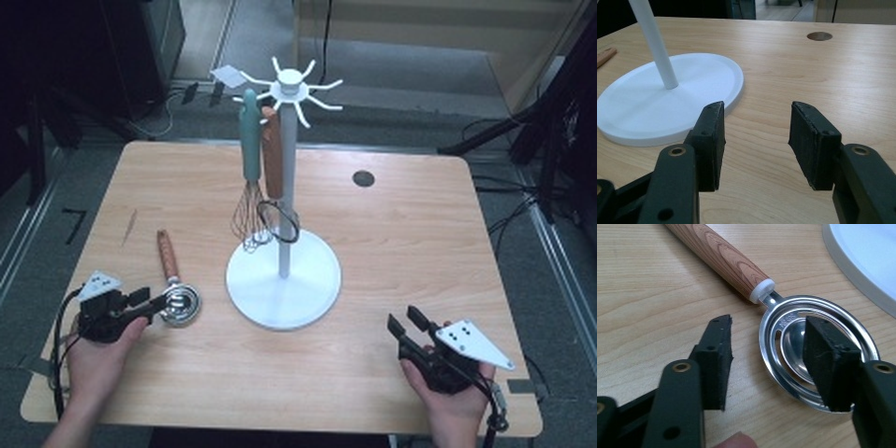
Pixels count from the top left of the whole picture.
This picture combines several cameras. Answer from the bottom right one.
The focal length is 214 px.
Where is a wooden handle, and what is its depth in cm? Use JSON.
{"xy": [713, 253], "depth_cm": 13.7}
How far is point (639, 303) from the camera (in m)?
0.12
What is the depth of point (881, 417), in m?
0.06
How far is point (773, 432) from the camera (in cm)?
10.2
